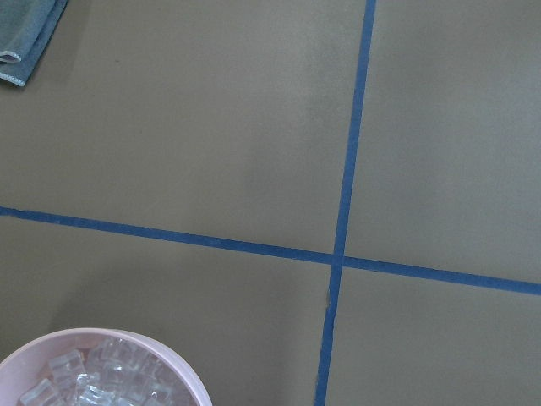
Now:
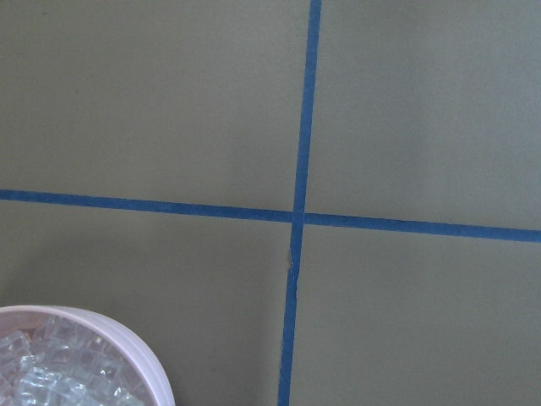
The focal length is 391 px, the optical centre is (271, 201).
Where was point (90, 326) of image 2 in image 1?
[152, 351]
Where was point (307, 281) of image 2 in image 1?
[343, 321]
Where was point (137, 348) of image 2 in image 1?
[190, 375]
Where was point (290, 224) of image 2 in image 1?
[330, 266]
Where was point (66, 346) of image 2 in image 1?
[120, 367]
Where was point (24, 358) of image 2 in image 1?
[80, 376]
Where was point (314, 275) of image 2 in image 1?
[351, 315]
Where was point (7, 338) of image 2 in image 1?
[64, 356]
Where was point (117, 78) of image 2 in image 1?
[179, 122]
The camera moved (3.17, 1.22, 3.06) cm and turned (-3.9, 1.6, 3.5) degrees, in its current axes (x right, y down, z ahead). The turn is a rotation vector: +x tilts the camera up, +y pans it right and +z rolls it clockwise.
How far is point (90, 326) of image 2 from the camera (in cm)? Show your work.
In image 1: (152, 351)
Lens distortion: small
Corrected for the turn = (152, 351) rotated by (3.9, -1.6, -3.5) degrees = (151, 329)
Shift in x = 151 − 90 = 61 px
Pixels from centre = 151 − 271 = -120 px
Depth = (focal length × move right − pixels from centre × move ahead) / shift = (391 × 3.17 − (-120) × 3.06) / 61 = (1239.47 − (-367.2)) / 61 = 1606.67 / 61 = 26.3 cm
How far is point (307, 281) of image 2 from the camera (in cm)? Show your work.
In image 1: (343, 321)
Lens distortion: small
Corrected for the turn = (343, 321) rotated by (3.9, -1.6, -3.5) degrees = (337, 288)
Shift in x = 337 − 307 = 30 px
Pixels from centre = 337 − 271 = 66 px
Depth = (focal length × move right − pixels from centre × move ahead) / shift = (391 × 3.17 − 66 × 3.06) / 30 = (1239.47 − 201.96) / 30 = 1037.51 / 30 = 34.6 cm
